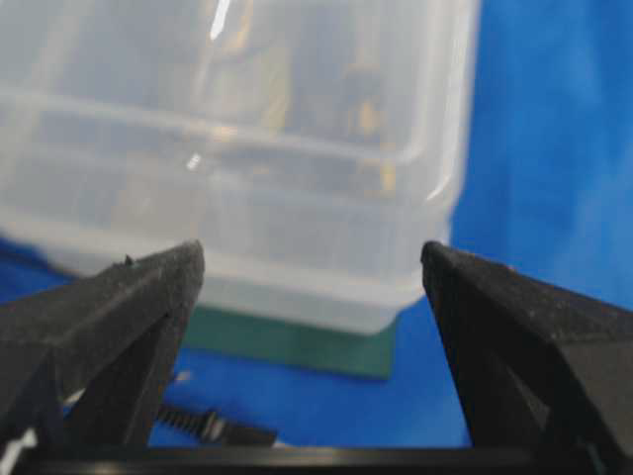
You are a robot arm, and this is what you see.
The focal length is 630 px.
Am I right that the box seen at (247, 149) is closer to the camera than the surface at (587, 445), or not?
no
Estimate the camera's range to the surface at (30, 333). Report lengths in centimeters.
9.6
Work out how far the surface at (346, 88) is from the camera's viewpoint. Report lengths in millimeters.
360
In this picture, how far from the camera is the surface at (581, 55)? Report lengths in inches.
15.1
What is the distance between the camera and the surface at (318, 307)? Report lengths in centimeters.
25.9
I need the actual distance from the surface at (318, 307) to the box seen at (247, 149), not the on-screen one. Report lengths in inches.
4.6
